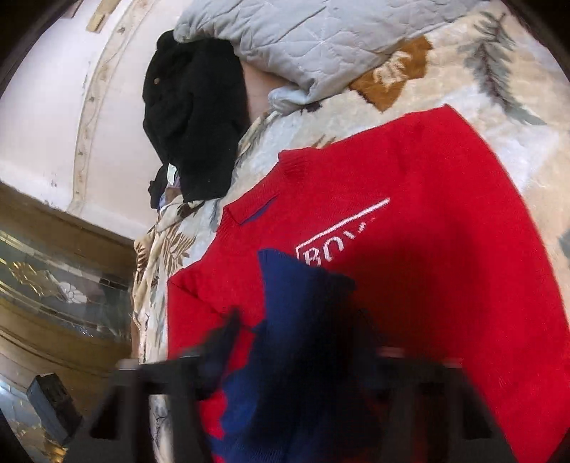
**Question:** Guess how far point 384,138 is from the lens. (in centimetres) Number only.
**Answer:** 13.9

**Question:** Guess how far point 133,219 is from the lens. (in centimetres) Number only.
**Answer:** 102.2

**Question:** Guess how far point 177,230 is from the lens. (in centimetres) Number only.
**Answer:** 44.0

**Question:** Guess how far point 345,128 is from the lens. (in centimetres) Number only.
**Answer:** 18.7

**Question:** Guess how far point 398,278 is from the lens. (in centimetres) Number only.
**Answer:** 10.8

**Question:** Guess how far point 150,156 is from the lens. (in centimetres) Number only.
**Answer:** 71.8

